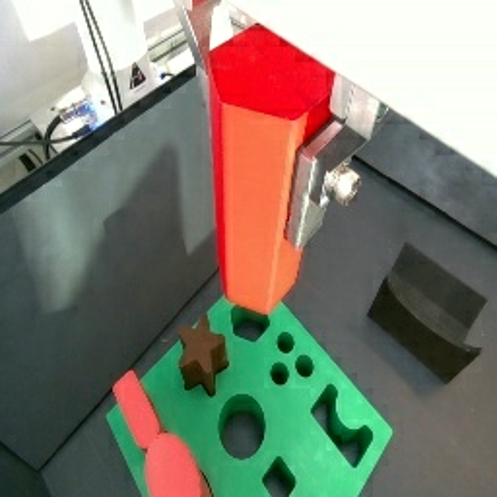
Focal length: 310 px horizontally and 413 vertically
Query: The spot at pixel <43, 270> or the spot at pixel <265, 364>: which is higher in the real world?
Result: The spot at pixel <43, 270>
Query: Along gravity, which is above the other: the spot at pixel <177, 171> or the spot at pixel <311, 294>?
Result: The spot at pixel <177, 171>
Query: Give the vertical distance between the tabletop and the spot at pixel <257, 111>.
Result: About 0.343 metres
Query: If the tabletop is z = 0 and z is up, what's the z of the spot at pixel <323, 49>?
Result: About 0.367 metres
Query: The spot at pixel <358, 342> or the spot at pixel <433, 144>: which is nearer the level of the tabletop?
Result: The spot at pixel <358, 342>
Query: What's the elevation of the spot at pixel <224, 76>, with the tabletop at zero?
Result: About 0.347 metres
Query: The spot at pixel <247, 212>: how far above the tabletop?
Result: About 0.304 metres
